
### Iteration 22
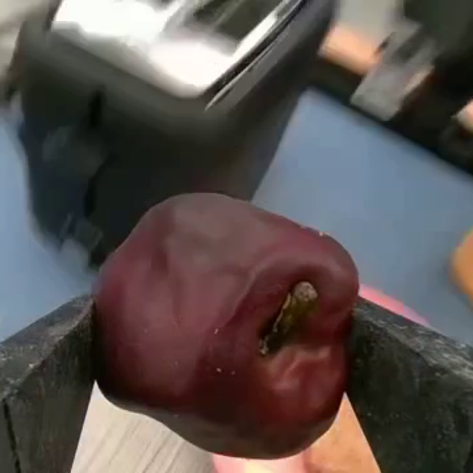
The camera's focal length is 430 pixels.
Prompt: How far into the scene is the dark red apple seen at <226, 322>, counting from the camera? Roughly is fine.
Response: Around 3 inches.


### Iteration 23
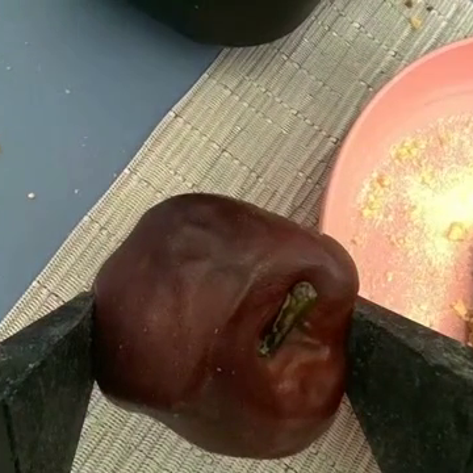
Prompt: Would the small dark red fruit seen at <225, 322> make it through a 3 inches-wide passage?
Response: Yes.

